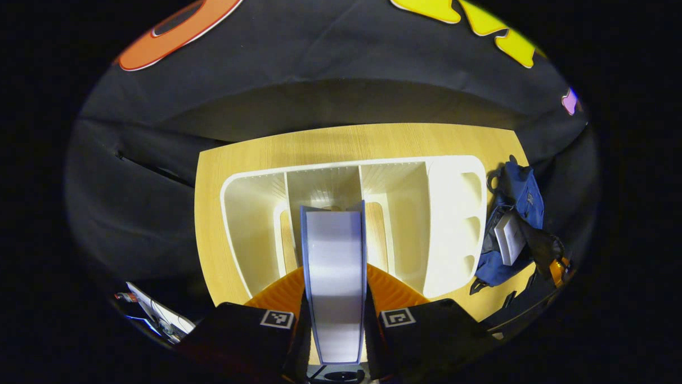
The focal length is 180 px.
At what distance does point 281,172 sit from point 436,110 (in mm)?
350

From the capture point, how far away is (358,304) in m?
0.094

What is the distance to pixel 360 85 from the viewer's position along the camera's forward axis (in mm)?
245

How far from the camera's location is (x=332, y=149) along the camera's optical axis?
36.9 centimetres

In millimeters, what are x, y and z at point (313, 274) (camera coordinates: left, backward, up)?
(17, -100, -59)

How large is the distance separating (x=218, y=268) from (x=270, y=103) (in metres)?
0.399

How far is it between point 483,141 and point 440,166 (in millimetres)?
411

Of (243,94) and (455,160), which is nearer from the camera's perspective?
(455,160)

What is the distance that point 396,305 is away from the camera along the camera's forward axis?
74 mm

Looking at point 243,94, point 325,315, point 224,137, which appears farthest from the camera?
point 224,137

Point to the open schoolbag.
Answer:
(514, 211)

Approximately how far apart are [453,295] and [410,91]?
0.544 metres

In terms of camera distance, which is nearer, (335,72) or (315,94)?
(335,72)

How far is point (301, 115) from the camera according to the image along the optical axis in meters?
0.311

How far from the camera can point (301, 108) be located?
11.48 inches

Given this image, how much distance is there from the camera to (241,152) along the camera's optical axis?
1.160 ft

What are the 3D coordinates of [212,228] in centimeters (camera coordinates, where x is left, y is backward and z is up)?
(28.2, -31.2, -9.2)

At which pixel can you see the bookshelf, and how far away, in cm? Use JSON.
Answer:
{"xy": [457, 211], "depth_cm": 19.4}

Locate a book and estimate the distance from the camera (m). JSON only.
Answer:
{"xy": [335, 277], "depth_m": 0.100}

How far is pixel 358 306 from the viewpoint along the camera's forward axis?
0.093m
